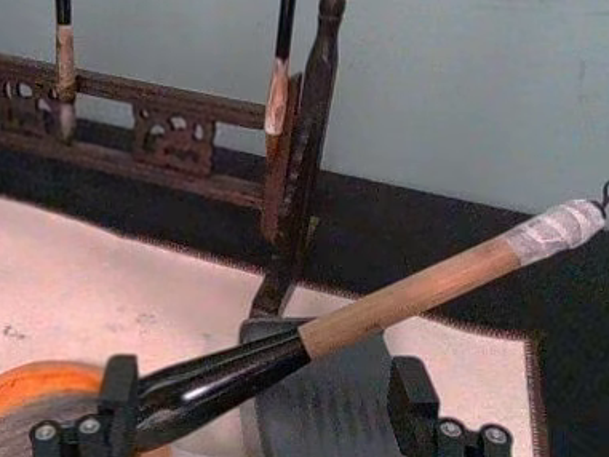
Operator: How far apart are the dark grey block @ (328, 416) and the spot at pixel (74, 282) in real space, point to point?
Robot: Around 7.2 inches, point to point.
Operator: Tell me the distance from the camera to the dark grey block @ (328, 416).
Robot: About 9.4 inches.
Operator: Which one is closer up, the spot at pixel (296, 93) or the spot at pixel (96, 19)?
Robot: The spot at pixel (296, 93) is closer.
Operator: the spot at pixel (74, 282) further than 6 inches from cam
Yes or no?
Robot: Yes.
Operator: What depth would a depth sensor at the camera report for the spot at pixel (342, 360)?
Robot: Around 10.3 inches.
